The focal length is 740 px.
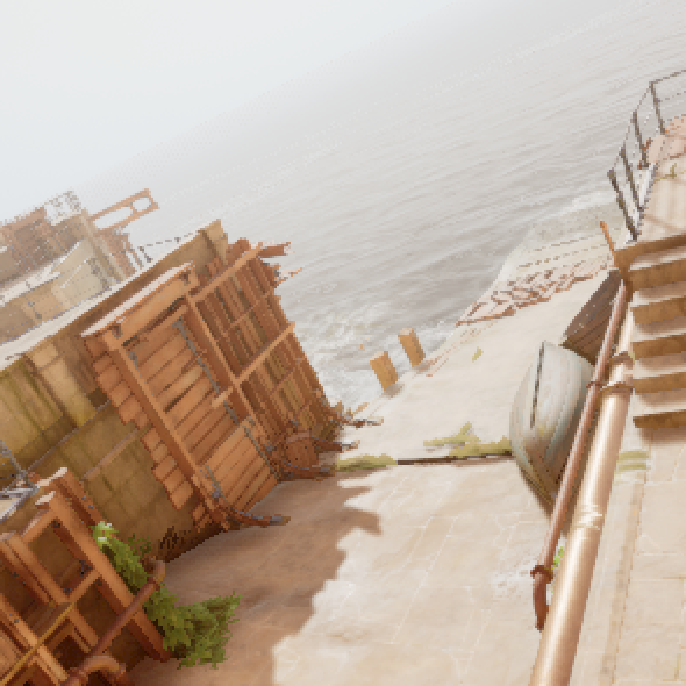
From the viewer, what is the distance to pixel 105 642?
922 cm

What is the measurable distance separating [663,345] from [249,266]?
987 cm

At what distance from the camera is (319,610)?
415 inches

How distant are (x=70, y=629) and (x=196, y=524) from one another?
16.1ft

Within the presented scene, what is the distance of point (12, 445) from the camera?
11392 mm

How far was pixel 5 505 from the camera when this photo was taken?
949cm

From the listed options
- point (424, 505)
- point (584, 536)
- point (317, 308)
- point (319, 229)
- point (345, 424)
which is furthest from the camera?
point (319, 229)

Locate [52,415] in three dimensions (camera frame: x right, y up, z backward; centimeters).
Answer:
(-469, -122, -1207)

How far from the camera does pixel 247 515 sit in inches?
542

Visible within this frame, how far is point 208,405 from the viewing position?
14.7 meters

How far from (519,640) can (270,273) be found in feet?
34.1

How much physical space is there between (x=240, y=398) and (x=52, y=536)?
6050 millimetres

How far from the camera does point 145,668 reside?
32.6 ft

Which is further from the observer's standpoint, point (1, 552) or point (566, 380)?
point (566, 380)

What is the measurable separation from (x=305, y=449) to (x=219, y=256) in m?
4.48

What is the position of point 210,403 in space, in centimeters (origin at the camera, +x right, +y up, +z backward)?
(-261, -125, -1468)

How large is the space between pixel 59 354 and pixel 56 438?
1.37 m

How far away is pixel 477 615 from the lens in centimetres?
943

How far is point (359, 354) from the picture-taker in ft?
99.3

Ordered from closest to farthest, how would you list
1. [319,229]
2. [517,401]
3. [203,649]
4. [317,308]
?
[203,649] < [517,401] < [317,308] < [319,229]

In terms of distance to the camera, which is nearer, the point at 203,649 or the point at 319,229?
the point at 203,649

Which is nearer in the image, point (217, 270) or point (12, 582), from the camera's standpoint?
point (12, 582)

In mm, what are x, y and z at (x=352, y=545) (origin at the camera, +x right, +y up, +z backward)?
(156, -3389, -12044)
